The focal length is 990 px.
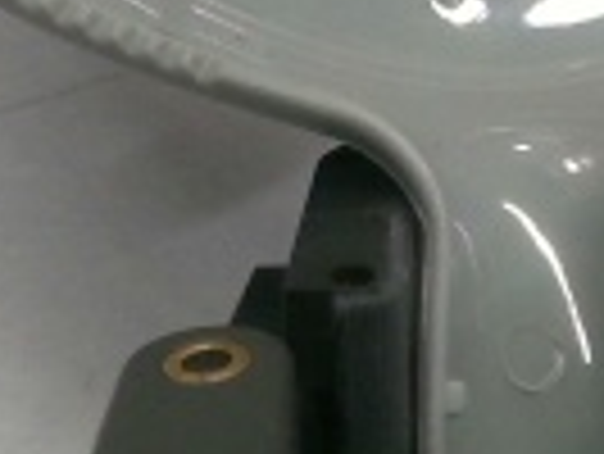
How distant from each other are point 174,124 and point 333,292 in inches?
3.47

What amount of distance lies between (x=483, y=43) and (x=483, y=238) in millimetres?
33

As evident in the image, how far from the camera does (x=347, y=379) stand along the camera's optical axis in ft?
0.252

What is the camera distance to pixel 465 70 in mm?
113

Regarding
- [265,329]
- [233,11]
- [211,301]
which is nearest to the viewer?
[265,329]

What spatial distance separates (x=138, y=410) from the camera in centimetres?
7.2

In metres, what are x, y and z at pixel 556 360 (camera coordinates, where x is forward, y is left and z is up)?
(0.085, -0.022, -0.012)

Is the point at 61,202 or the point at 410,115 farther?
the point at 61,202

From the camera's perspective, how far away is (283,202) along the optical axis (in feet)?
0.516

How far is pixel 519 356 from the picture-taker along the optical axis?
0.085 m

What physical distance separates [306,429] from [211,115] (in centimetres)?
8.8

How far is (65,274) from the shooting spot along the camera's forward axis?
0.147 m

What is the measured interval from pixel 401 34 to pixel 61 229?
6.1cm

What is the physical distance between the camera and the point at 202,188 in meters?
0.156

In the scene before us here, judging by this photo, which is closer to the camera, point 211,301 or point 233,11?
point 233,11

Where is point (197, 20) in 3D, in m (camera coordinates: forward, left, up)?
(0.111, 0.010, 0.022)

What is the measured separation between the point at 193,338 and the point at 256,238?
0.074 m

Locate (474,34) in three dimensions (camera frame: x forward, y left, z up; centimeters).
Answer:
(11.5, -2.0, 2.2)

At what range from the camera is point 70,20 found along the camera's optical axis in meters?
0.087

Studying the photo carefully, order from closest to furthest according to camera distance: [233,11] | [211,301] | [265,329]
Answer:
[265,329], [233,11], [211,301]

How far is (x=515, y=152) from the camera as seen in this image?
0.311 ft
